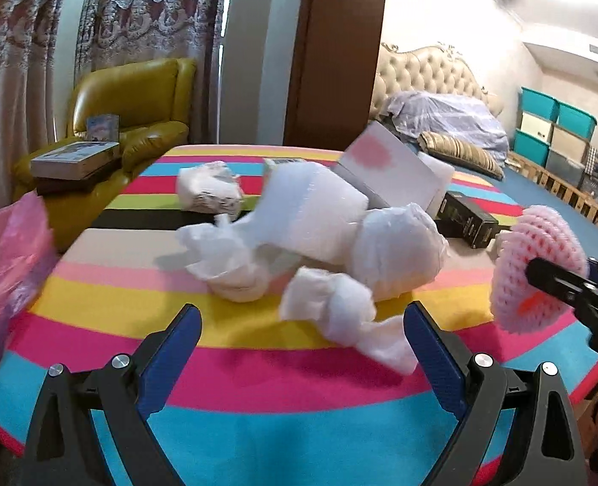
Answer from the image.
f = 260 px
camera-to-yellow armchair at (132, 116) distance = 44.1 in
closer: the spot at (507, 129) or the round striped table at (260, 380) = the round striped table at (260, 380)
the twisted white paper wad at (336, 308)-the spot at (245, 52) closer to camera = the twisted white paper wad at (336, 308)
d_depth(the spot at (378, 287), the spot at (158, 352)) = 3.8 in
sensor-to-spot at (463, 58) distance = 68.5 in
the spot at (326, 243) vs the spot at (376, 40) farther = the spot at (376, 40)
